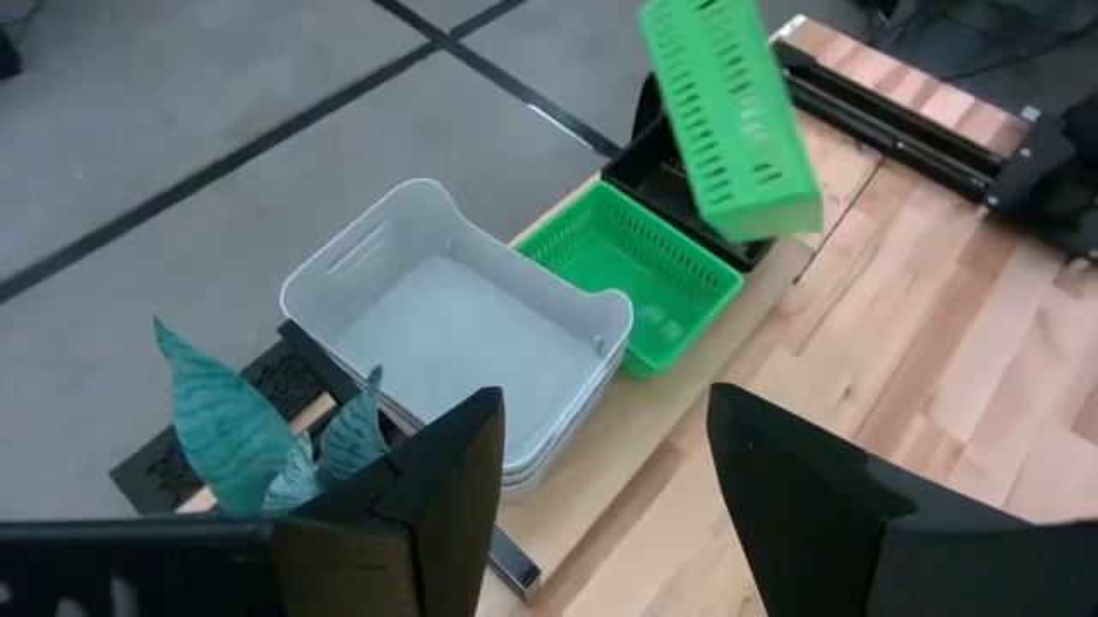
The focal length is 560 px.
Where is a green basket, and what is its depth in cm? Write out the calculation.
Location: (604, 245)
Endpoints: (568, 206), (696, 335)
Size in the image = sqrt((696 - 568)^2 + (335 - 206)^2) = 182 px
Physical size: about 16.0 cm
Distance from the camera = focal length * physical size / size in the image = 560 * 16.0 / 182 = 49.2 cm
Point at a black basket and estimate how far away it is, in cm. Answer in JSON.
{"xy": [645, 172], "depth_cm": 55.9}
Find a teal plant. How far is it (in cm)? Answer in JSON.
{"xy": [246, 453], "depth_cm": 30.2}
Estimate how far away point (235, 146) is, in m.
1.844
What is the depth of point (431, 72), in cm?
207.7
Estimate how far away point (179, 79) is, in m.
2.013
